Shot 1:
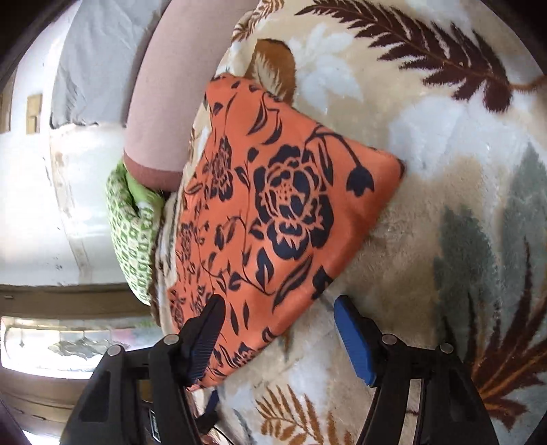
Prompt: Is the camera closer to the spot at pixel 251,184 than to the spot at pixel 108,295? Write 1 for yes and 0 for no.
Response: 1

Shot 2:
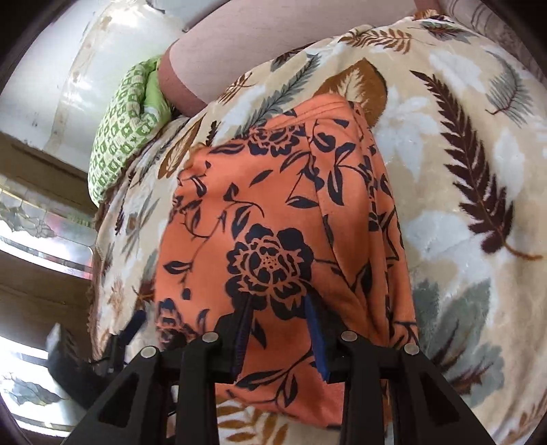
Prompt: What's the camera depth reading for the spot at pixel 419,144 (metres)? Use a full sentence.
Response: In camera coordinates, the spot at pixel 419,144 has a depth of 0.144 metres.

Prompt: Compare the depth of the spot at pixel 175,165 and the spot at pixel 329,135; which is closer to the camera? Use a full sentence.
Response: Comparing the spot at pixel 175,165 with the spot at pixel 329,135, the nearer to the camera is the spot at pixel 329,135.

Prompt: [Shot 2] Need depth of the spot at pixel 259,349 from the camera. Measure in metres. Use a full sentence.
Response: Seen from the camera, the spot at pixel 259,349 lies at a depth of 0.121 metres.

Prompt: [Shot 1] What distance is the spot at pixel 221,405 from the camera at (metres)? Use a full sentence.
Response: Relative to the camera, the spot at pixel 221,405 sits at a depth of 0.290 metres.

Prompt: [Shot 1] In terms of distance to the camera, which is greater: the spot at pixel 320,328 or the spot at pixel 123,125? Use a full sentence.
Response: Between the spot at pixel 320,328 and the spot at pixel 123,125, the one lying at greater depth is the spot at pixel 123,125.

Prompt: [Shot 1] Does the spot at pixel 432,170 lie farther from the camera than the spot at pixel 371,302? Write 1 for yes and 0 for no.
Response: 0

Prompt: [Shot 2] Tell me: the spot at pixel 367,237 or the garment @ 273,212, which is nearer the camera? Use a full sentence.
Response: Of the spot at pixel 367,237 and the garment @ 273,212, the camera is closer to the spot at pixel 367,237.

